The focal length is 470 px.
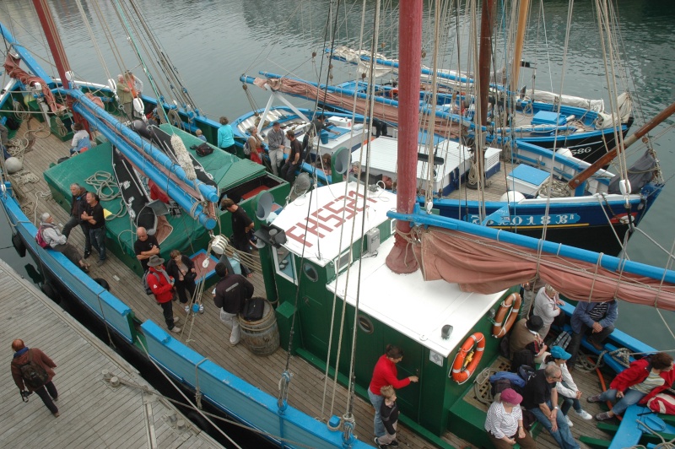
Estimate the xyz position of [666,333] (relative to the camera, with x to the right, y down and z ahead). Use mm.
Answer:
(7965, 2641, 11297)

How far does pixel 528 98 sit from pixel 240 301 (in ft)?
51.4

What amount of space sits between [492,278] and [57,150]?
1396 centimetres

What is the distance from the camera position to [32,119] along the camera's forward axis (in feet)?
52.4

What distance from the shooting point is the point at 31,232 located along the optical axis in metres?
9.96

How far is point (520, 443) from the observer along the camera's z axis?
575 cm

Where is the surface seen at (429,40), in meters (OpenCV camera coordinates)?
(3.18, -6.40, 16.23)

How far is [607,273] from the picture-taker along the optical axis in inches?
187

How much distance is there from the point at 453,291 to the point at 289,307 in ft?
8.28

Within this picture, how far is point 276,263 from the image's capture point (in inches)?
274

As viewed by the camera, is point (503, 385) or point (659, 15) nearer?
point (503, 385)

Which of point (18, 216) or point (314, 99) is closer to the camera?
point (18, 216)

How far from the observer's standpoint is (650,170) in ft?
33.9

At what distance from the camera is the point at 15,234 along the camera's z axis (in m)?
12.7

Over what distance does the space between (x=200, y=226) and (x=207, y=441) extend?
162 inches

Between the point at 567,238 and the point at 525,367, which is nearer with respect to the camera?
the point at 525,367

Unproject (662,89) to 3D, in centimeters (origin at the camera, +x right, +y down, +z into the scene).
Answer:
(1652, -688, 2373)

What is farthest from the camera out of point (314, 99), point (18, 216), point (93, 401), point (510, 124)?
point (314, 99)

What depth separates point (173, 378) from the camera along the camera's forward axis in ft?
26.2

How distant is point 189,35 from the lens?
37156mm

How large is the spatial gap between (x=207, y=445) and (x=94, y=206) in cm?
515

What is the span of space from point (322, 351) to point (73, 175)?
23.7ft

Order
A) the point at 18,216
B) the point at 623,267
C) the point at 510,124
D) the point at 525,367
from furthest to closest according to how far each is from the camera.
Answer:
the point at 510,124
the point at 18,216
the point at 525,367
the point at 623,267
